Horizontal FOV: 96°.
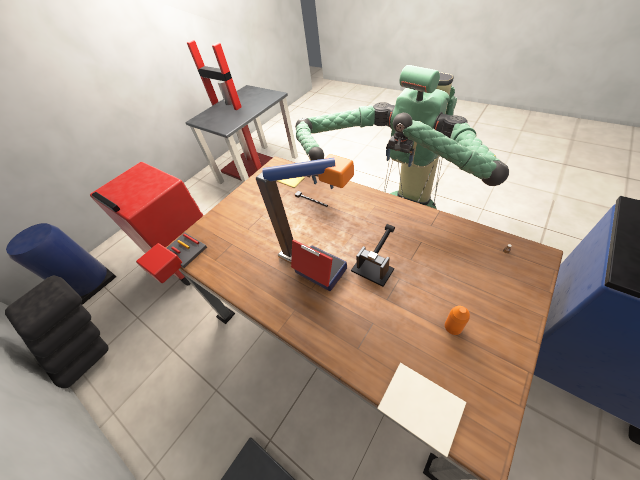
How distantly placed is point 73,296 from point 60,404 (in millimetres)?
664

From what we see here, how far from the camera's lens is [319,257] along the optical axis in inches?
50.17

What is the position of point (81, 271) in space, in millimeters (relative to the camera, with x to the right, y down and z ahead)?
(-2028, 268, 2462)

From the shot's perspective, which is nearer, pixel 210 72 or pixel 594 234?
pixel 594 234

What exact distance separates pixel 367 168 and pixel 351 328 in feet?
7.938

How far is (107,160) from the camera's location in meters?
2.812

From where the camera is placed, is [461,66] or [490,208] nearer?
[490,208]

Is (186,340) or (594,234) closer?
(594,234)

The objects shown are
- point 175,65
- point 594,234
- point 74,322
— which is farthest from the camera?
point 175,65

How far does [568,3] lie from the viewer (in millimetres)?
2874

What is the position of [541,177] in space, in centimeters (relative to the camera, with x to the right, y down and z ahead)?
(220.5, -62.2, 288.2)

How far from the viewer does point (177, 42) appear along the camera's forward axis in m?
2.925

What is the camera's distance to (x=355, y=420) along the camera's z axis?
5.773 feet

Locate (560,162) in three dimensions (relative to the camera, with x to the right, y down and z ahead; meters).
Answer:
(2.480, -0.799, 2.986)

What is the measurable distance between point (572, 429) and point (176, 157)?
407.5cm

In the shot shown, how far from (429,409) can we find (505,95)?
4135 millimetres

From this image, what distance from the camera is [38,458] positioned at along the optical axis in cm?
129.0

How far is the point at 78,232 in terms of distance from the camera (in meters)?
2.841

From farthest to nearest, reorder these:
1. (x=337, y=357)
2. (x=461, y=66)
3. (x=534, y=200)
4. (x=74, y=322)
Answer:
(x=461, y=66) → (x=534, y=200) → (x=74, y=322) → (x=337, y=357)

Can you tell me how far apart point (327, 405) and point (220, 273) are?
108.3 cm

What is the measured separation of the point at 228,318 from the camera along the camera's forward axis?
2279mm

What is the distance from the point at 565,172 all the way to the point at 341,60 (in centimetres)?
352.8

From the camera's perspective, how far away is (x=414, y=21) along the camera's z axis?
3.722m
